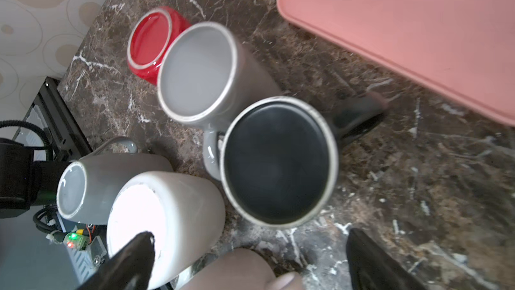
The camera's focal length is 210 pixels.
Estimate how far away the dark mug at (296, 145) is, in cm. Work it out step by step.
Physical span ≈ 7.2 cm
Edge pixels: (244, 110), (338, 174)
Span in pixels = √((338 - 244)² + (174 - 110)²) = 114 px
Distance = focal length × physical span / span in pixels = 210 × 7.2 / 114 = 13.3 cm
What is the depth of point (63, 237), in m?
0.325
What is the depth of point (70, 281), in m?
0.333
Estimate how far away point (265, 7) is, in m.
0.285
